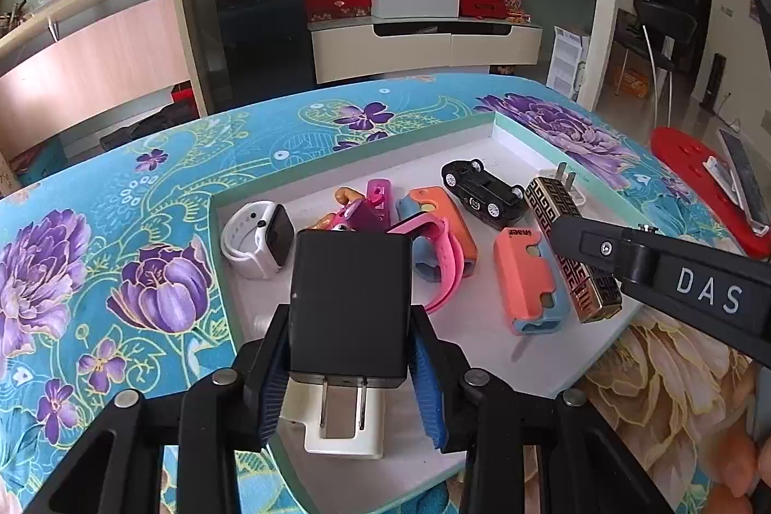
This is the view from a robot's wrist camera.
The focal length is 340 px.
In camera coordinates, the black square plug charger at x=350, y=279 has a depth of 11 cm.
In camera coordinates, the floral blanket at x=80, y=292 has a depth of 21 cm.
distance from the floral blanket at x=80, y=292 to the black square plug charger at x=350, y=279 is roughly 24 cm
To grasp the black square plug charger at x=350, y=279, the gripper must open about 4 cm.
